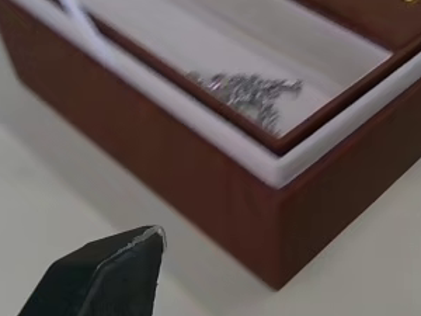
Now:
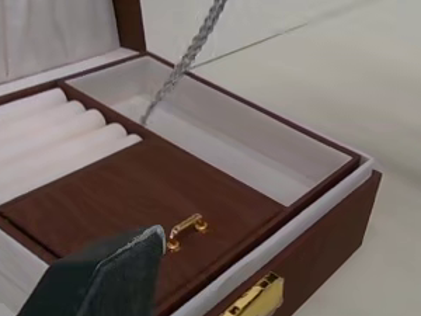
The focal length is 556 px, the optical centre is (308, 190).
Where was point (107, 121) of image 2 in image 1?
out of view
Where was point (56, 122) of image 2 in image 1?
out of view
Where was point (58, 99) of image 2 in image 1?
out of view
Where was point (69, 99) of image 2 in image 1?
out of view
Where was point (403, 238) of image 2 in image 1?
out of view
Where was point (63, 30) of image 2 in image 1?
out of view
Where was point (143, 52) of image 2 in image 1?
out of view
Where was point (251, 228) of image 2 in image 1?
out of view
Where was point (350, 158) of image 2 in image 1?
out of view
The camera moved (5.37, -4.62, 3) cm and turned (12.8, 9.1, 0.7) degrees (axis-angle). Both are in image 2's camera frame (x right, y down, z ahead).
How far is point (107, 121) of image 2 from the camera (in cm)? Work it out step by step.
In image 1: out of view, so can't triangulate
Depth ~ 27.9 cm
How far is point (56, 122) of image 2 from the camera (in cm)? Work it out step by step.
In image 1: out of view, so can't triangulate
Depth ~ 26.6 cm
